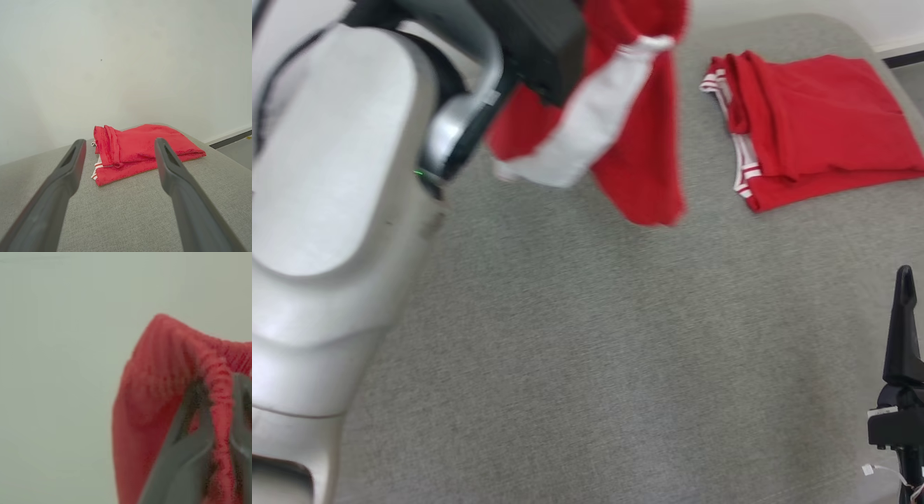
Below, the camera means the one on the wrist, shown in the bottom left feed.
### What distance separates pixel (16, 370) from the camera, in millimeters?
The z-distance from the camera to pixel (16, 370) is 458 millimeters.

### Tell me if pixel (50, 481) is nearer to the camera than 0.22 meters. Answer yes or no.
No.

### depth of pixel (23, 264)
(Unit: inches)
From the lens, pixel (23, 264) is about 18.0 inches away.

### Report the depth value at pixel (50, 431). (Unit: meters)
Pixel (50, 431) sits 0.482 meters from the camera.

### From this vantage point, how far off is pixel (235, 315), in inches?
From the lens, pixel (235, 315) is about 25.5 inches away.

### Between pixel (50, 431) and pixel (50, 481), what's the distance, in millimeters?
Pixel (50, 481) lies at a distance from pixel (50, 431) of about 61 millimeters.

